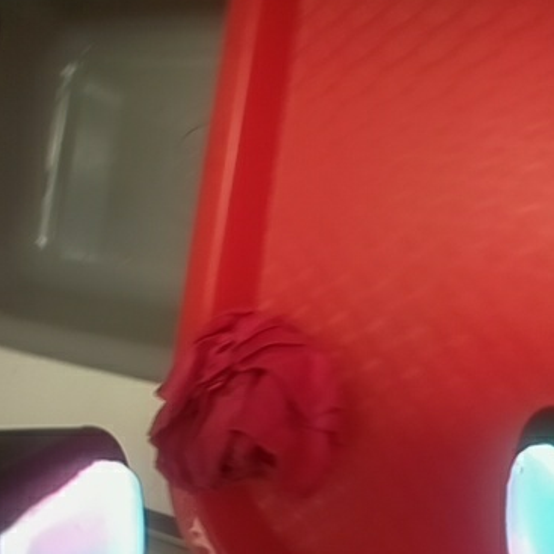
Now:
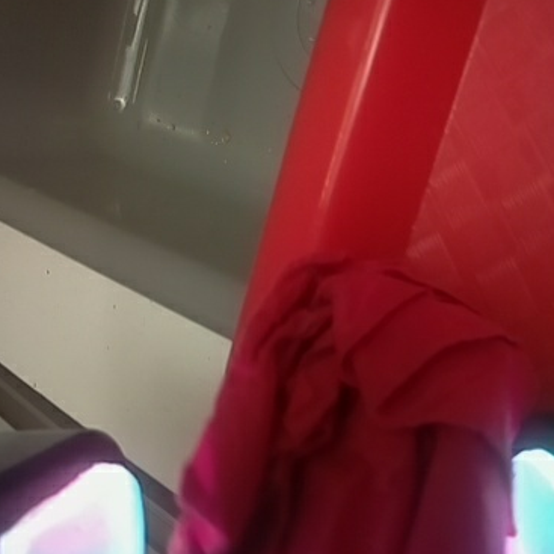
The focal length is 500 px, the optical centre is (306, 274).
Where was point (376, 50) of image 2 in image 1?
[217, 216]
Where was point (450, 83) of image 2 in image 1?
[256, 224]
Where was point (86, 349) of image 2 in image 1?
[53, 419]
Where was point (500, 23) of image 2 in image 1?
[275, 194]
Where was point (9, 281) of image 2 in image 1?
out of view
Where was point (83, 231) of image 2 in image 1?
[43, 336]
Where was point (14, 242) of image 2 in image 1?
out of view
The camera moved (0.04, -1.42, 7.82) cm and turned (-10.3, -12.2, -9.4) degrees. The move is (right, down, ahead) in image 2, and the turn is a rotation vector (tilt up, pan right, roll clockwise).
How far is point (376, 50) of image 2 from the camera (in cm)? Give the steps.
Same point in image 1: (217, 216)
Lens distortion: small
Corrected for the turn = (217, 216) rotated by (10.3, 12.2, 9.4) degrees = (341, 118)
Parallax in y = 118 − 50 = 68 px
Pixels from centre = 118 − 274 = -156 px
Depth = (focal length × move down − pixels from centre × move ahead) / parallax = (500 × (-1.42) − (-156) × 7.82) / 68 = (-710 − (-1219.92)) / 68 = 509.92 / 68 = 7.5 cm
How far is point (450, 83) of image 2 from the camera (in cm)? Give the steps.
Same point in image 1: (256, 224)
Lens distortion: small
Corrected for the turn = (256, 224) rotated by (10.3, 12.2, 9.4) degrees = (380, 131)
Parallax in x = 380 − 450 = -70 px
Pixels from centre = 380 − 306 = 74 px
Depth = (focal length × move right − pixels from centre × move ahead) / parallax = (500 × 0.04 − 74 × 7.82) / (-70) = (20 − 578.68) / (-70) = -558.68 / (-70) = 8.0 cm
